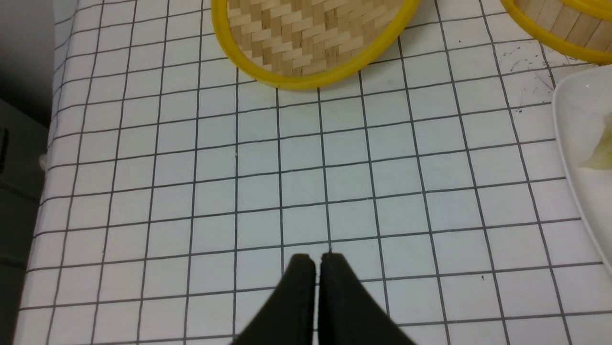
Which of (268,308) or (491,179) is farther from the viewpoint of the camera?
(491,179)

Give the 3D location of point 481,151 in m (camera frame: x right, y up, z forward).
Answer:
(0.169, 0.026, 0.421)

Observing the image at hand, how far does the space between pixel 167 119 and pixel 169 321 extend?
226mm

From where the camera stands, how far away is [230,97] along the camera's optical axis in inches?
19.65

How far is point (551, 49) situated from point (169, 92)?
42.2cm

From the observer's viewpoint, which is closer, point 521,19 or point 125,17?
point 521,19

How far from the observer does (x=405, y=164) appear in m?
0.430

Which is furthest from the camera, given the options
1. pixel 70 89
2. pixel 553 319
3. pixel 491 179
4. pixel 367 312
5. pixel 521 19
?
pixel 70 89

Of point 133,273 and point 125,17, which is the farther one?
point 125,17

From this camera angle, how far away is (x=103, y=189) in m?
0.482

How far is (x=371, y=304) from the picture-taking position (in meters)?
0.088

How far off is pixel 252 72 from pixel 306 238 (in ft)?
0.661

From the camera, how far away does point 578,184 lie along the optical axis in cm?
38.4

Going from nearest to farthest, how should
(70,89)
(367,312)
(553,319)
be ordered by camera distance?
(367,312) < (553,319) < (70,89)

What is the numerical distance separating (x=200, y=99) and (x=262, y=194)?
14.6cm

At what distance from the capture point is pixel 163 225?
1.485ft

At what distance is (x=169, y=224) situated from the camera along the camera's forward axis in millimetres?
452

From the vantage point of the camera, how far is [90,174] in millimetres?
493

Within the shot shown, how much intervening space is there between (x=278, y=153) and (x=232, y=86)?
108mm

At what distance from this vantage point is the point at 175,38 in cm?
54.7

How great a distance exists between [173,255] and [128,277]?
0.050m

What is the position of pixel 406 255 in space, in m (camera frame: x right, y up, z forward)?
(0.091, -0.071, 0.398)

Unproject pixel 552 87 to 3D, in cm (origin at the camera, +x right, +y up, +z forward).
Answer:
(24.3, 8.9, 43.2)
